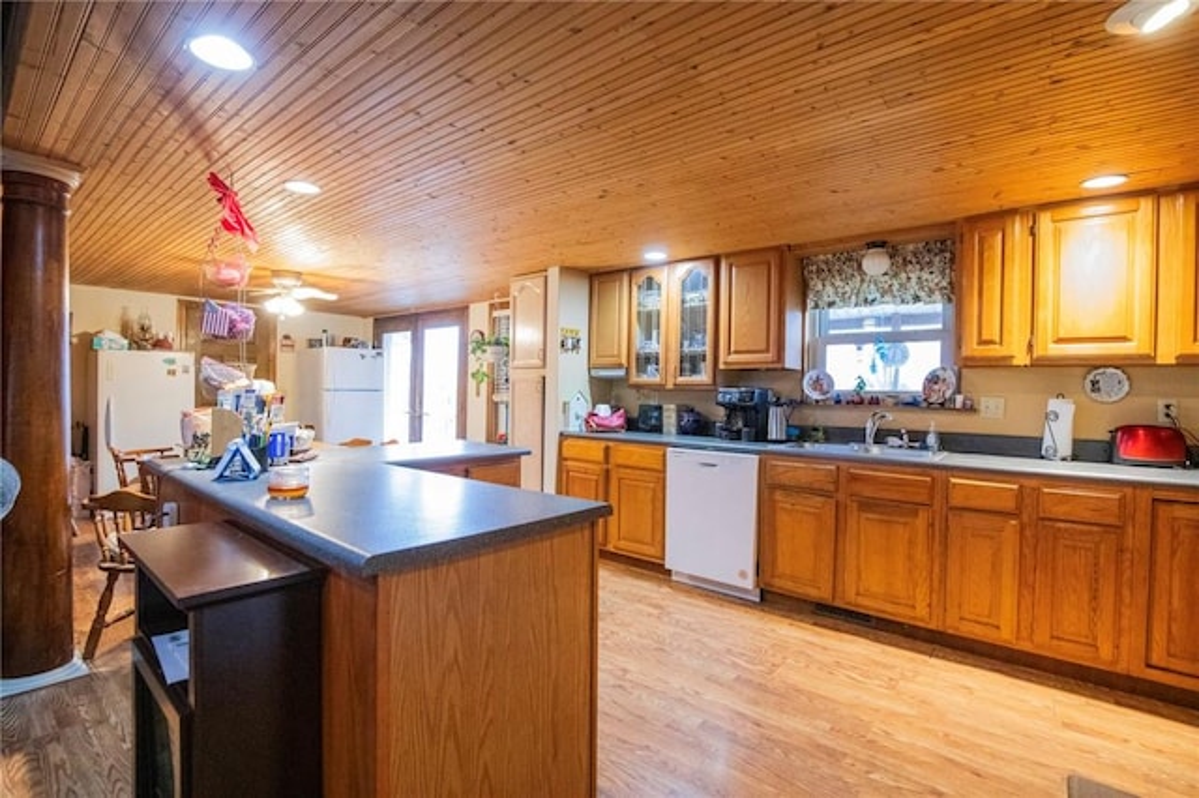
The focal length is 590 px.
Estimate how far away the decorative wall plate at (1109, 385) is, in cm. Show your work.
Edge pixels: (1083, 384), (1130, 384)
Physical span ≈ 22.8 cm
Span in pixels = 1130 − 1083 = 47 px
Distance from the camera = focal length × physical span / span in pixels = 590 × 22.8 / 47 = 286.2 cm
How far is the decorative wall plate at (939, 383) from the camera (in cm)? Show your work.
Edge pixels: (939, 366), (939, 406)
Physical span ≈ 21.7 cm
Span in pixels = 406 − 366 = 40 px
Distance from the camera = focal length × physical span / span in pixels = 590 × 21.7 / 40 = 320.1 cm
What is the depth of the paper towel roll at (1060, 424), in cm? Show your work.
Edge pixels: (1061, 396), (1056, 460)
Physical span ≈ 31.2 cm
Span in pixels = √((1061 − 1056)² + (460 − 396)²) = 64 px
Distance from the camera = focal length × physical span / span in pixels = 590 × 31.2 / 64 = 287.6 cm
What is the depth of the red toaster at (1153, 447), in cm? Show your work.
Edge pixels: (1110, 444), (1188, 447)
Physical span ≈ 34.3 cm
Span in pixels = √((1188 − 1110)² + (447 − 444)²) = 78 px
Distance from the camera = focal length × physical span / span in pixels = 590 × 34.3 / 78 = 259.4 cm
